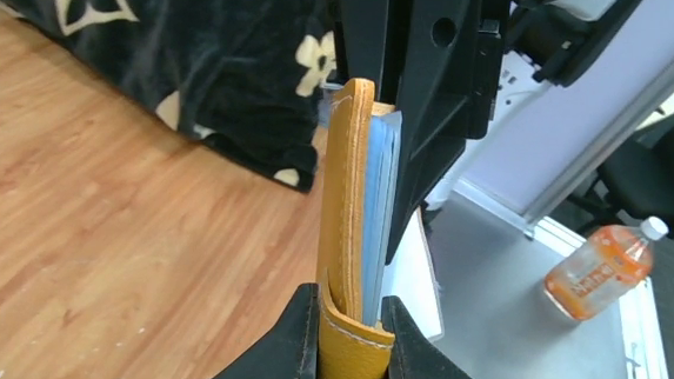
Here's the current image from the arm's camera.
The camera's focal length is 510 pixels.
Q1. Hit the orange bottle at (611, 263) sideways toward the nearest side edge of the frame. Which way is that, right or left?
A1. right

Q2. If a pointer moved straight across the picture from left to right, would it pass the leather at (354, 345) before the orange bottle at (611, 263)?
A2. yes

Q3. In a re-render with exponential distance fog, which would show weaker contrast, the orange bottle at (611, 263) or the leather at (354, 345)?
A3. the orange bottle

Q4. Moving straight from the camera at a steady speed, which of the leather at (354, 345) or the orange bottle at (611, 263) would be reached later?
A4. the orange bottle

